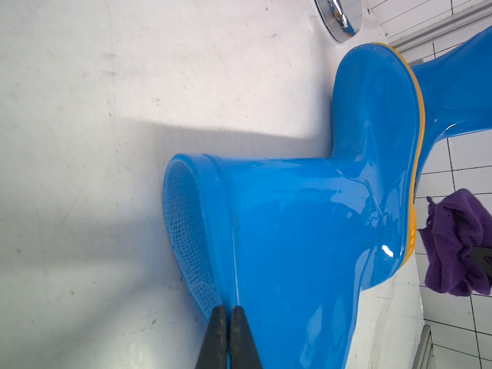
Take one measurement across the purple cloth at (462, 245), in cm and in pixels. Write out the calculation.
Real size ≈ 13.8 cm
Edge pixels: (456, 191), (469, 294)
Apparent size = √((469 - 456)² + (294 - 191)²) = 104 px
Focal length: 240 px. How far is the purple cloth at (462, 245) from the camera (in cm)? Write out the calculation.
Depth = focal length · real size / apparent size = 240 · 13.8 / 104 = 31.8 cm
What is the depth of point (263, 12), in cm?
20.3
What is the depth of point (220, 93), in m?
0.154
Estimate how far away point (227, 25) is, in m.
0.167
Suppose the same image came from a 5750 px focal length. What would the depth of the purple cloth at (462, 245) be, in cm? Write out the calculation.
Depth = focal length · real size / apparent size = 5750 · 13.8 / 104 = 763.0 cm
